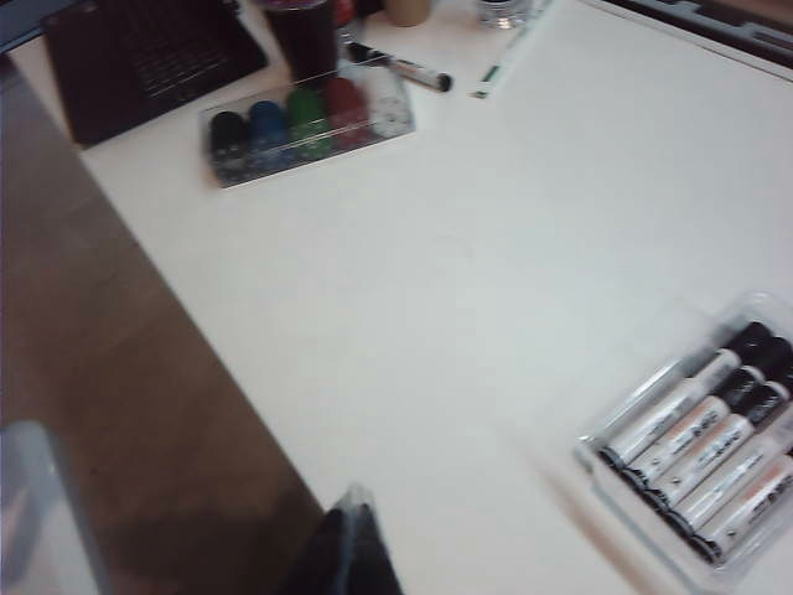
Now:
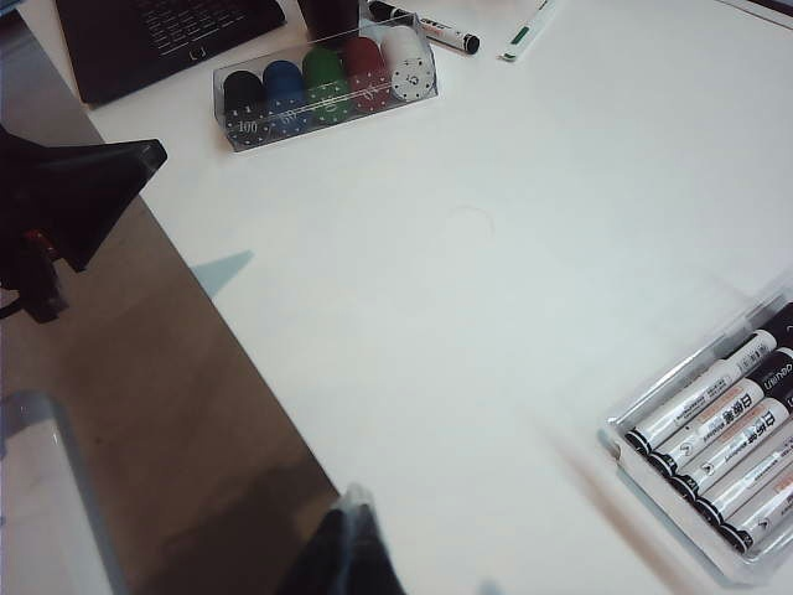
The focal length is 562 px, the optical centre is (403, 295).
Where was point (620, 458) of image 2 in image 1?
[593, 474]
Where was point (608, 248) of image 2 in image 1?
[580, 272]
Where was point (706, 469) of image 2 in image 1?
[677, 483]
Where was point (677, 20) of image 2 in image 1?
[640, 53]
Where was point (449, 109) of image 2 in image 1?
[424, 144]
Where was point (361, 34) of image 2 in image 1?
[339, 75]
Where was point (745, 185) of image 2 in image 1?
[707, 209]
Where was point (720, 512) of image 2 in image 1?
[690, 524]
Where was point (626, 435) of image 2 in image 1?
[599, 452]
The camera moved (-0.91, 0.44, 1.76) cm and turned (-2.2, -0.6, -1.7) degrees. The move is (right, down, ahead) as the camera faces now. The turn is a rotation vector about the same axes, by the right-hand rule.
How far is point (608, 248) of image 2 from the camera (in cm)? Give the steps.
Match in image 1: (580, 272)
Lens distortion: small
Corrected for the turn = (580, 272) rotated by (2.2, 0.6, 1.7) degrees = (588, 256)
Shift in x = 588 - 608 = -20 px
Pixels from centre = 588 - 403 = 185 px
Depth = (focal length × move right - pixels from centre × move ahead) / shift = (562 × (-0.91) - 185 × 1.76) / (-20) = (-511.42 - 325.6) / (-20) = -837.02 / (-20) = 41.9 cm
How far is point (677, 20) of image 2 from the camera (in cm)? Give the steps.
Match in image 1: (640, 53)
Lens distortion: small
Corrected for the turn = (640, 53) rotated by (2.2, 0.6, 1.7) degrees = (659, 33)
Shift in x = 659 - 677 = -18 px
Pixels from centre = 659 - 403 = 256 px
Depth = (focal length × move right - pixels from centre × move ahead) / shift = (562 × (-0.91) - 256 × 1.76) / (-18) = (-511.42 - 450.56) / (-18) = -961.98 / (-18) = 53.4 cm
